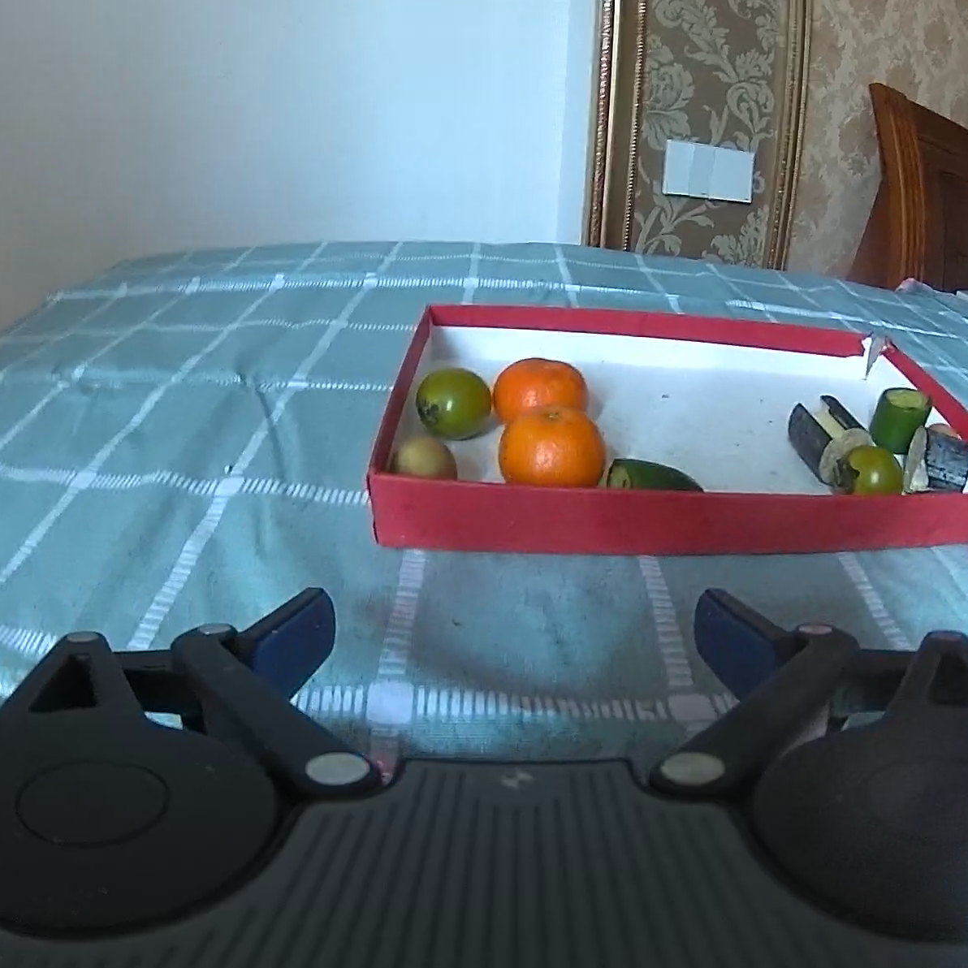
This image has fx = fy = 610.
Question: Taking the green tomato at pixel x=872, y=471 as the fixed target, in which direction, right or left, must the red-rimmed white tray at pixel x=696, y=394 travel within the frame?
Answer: right

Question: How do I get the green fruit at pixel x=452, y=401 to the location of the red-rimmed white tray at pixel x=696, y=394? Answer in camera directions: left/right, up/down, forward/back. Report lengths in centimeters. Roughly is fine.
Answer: right by 14 / up by 1 / forward by 7

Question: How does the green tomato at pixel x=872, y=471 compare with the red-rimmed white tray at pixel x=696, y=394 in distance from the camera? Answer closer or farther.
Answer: closer

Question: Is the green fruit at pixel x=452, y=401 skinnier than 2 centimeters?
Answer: No.

